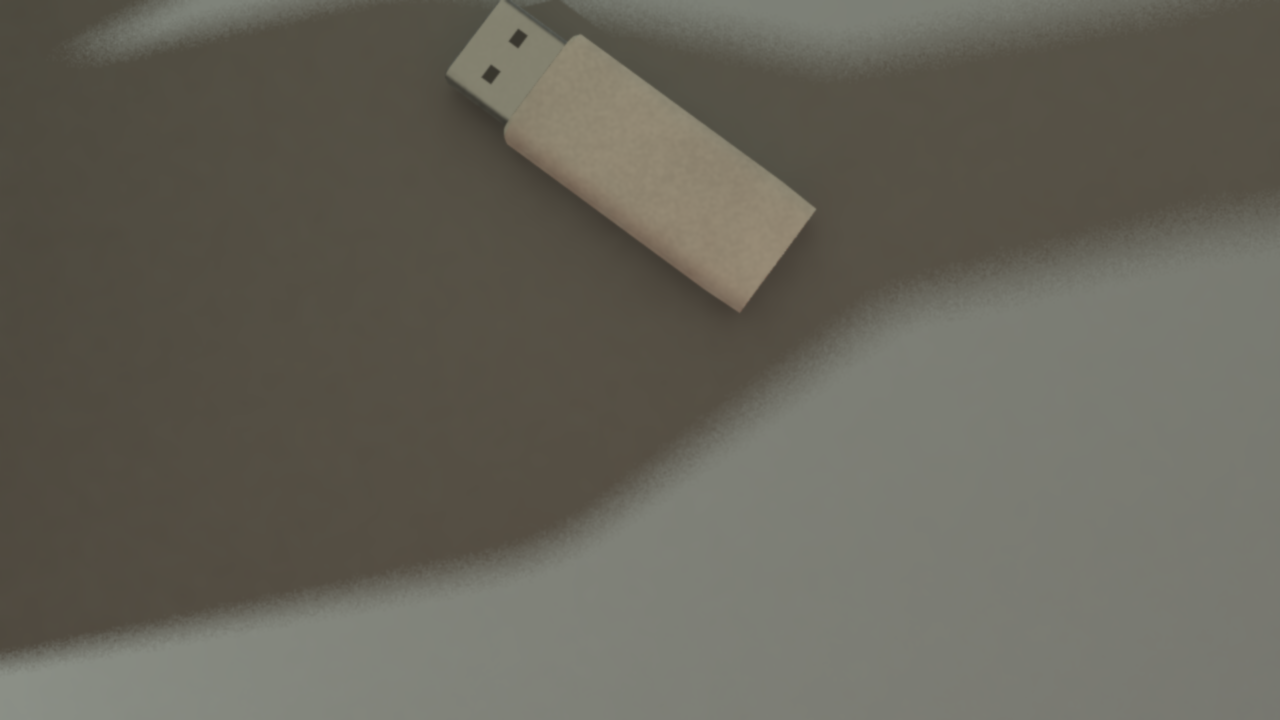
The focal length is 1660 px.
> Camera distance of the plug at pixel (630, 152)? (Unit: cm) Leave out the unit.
22.9
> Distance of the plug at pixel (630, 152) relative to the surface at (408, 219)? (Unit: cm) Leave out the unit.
3.4
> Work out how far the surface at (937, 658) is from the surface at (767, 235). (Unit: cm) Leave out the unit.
6.4
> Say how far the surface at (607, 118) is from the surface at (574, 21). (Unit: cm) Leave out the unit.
1.9
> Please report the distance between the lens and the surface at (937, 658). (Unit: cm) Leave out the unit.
23.4
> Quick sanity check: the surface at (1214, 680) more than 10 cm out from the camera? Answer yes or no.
yes
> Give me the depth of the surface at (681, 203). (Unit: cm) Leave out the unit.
22.9
